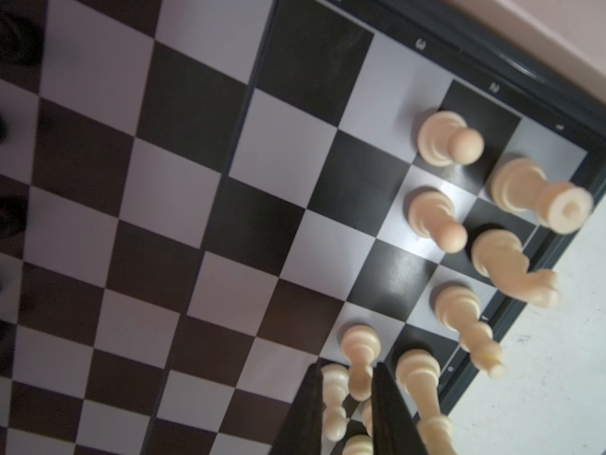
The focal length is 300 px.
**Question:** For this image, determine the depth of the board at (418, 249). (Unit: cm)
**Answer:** ~10.6 centimetres

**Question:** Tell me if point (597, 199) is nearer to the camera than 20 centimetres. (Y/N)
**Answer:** Y

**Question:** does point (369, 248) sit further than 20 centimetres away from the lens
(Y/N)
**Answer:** N

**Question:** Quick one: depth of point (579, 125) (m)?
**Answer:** ~0.086 metres

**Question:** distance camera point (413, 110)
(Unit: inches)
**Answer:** ~3.5 inches

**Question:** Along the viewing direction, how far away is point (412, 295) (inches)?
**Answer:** ~4.5 inches

